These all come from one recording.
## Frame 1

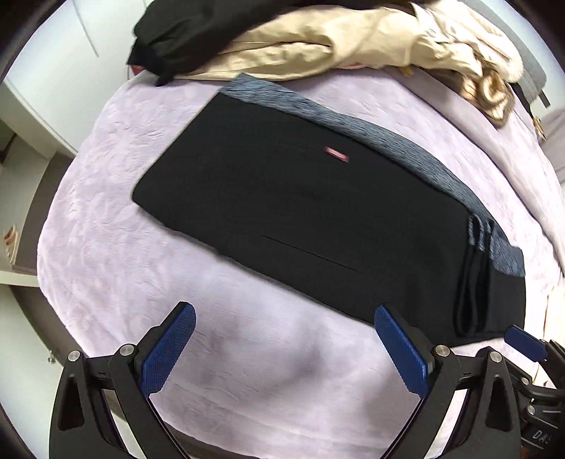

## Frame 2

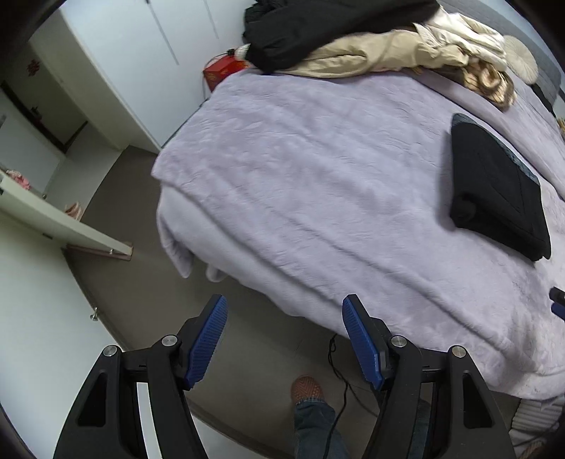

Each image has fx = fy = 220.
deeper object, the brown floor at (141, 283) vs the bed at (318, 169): the brown floor
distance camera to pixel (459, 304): 0.201 meters
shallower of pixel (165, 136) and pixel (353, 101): pixel (353, 101)
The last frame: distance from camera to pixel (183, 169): 0.317 meters
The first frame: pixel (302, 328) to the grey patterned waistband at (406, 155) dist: 0.221 meters
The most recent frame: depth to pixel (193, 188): 0.305 meters
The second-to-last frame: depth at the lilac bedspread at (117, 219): 0.173 meters
